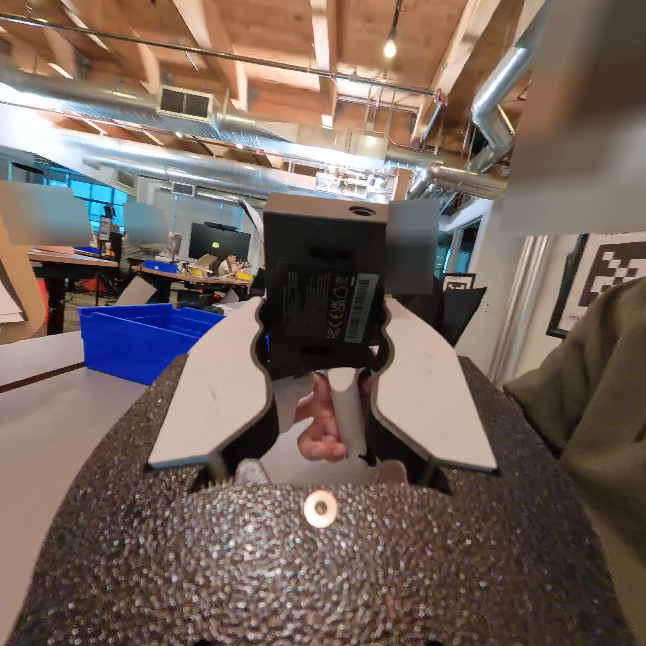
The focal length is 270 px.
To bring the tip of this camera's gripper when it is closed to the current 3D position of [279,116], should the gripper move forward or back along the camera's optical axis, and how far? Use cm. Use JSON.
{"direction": "forward", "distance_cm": 387.2}

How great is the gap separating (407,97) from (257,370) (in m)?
4.643

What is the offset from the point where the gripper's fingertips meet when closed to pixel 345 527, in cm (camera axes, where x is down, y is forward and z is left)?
(4.6, -9.6, -0.4)

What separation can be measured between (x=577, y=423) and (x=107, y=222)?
441.7 centimetres

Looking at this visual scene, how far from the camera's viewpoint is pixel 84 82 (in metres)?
3.446

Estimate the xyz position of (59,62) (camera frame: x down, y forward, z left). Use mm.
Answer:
(-3520, 3656, 3560)

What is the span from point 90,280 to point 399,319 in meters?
5.960

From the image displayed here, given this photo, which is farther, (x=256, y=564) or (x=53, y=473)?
(x=53, y=473)

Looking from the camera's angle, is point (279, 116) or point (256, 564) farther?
point (279, 116)

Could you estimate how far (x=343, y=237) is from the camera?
103 mm

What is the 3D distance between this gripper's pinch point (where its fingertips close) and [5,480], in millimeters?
321

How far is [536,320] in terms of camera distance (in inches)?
132.10

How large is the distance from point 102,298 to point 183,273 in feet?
5.723

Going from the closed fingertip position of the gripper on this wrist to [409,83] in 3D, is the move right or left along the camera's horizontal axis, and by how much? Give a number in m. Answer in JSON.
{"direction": "right", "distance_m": 1.044}

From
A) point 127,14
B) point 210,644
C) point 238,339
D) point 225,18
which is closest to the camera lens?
point 210,644

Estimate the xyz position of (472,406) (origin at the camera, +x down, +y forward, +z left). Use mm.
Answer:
(22, 73, -40)

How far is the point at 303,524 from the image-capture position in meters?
0.047

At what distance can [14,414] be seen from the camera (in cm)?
31.7

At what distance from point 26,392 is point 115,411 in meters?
0.125

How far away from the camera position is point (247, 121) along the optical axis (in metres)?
3.413

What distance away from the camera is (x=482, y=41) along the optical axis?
8.464 feet

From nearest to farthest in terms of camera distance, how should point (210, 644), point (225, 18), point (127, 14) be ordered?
1. point (210, 644)
2. point (225, 18)
3. point (127, 14)

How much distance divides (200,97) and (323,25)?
1.794 meters

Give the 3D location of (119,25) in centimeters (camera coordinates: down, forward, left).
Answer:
(-337.4, 307.6, 230.5)

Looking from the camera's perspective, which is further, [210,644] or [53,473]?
[53,473]

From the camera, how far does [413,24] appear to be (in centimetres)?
255.2

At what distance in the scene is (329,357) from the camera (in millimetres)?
140
